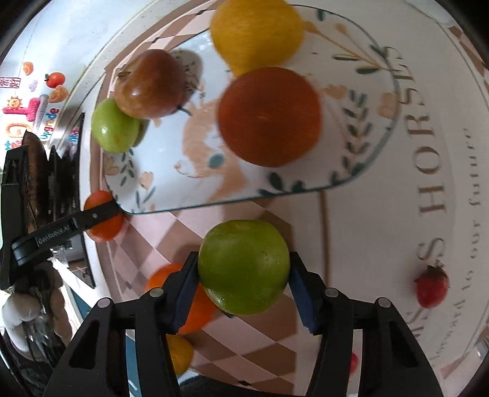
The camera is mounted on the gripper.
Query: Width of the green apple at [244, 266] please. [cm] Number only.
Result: 5.0
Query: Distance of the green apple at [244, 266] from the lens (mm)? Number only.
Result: 88
